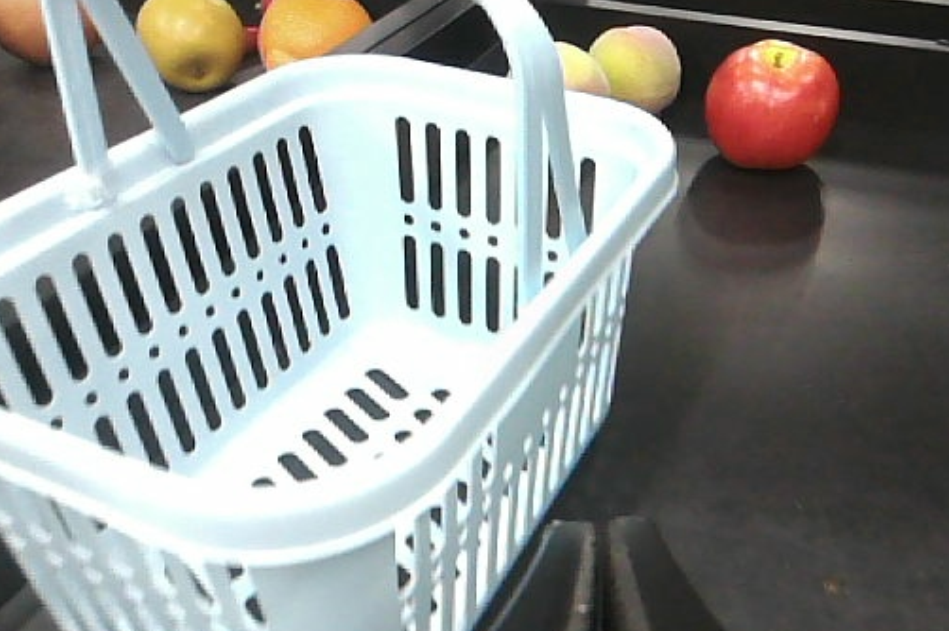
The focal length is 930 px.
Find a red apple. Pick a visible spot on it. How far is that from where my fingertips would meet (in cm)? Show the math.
Where the fingertips would meet: pixel (593, 590), depth ≈ 12.0 cm
Red apple: pixel (774, 93), depth ≈ 68.1 cm
Ahead = object depth - fingertip depth = 68.1 - 12.0 = 56.1 cm
Right of the fingertips ≈ 13.2 cm
Down from the fingertips ≈ -22.3 cm
Total distance = √(ahead² + right² + down²) = √(56.1² + 13.2² + (-22.3)²) = 61.8 cm
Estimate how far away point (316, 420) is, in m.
0.48
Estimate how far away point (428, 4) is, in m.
0.82
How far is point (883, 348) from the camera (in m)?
0.55
